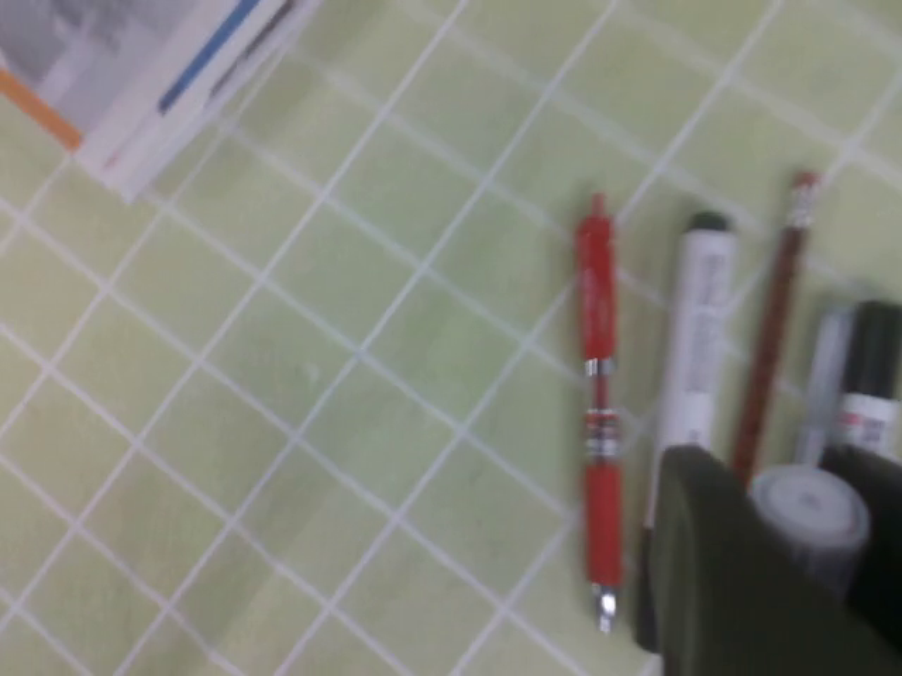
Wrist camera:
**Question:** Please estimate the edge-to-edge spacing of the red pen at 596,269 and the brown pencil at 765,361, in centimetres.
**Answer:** 3.7 cm

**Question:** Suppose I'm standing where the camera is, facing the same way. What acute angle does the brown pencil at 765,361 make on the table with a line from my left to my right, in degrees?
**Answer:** 75°

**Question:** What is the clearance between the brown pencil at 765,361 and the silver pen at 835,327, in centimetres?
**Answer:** 0.9 cm

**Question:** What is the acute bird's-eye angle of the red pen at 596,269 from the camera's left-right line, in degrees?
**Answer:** 89°

